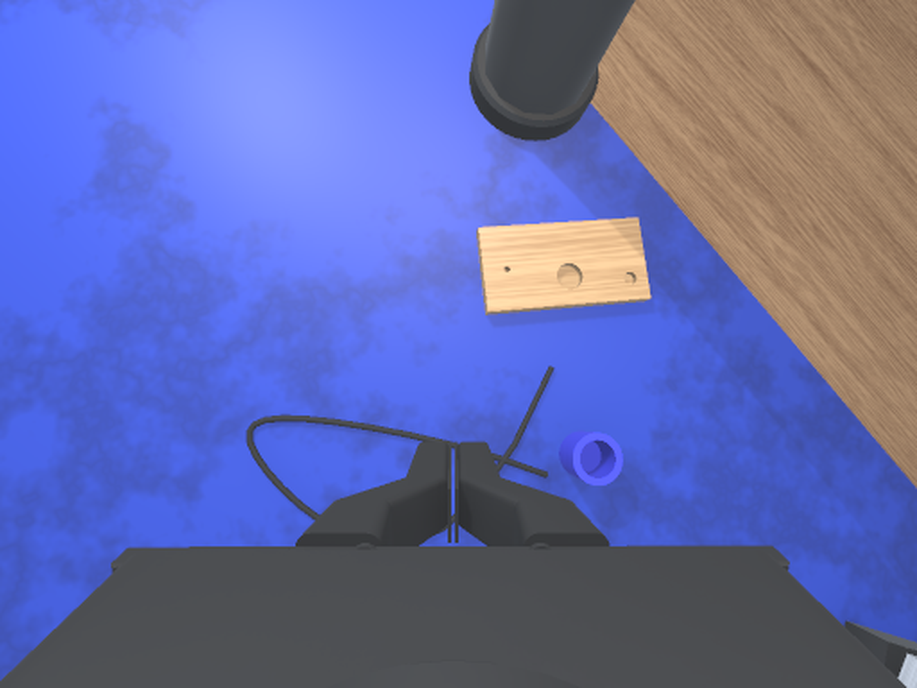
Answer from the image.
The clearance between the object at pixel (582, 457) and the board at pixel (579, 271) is 8 centimetres.
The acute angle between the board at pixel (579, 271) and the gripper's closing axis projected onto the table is 6 degrees.
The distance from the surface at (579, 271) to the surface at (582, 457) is 12 centimetres.
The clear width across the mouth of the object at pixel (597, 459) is 2 centimetres.
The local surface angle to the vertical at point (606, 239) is 90 degrees.
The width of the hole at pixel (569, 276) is 2 centimetres.
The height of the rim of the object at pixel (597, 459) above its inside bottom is 2 centimetres.
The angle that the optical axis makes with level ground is 81 degrees.
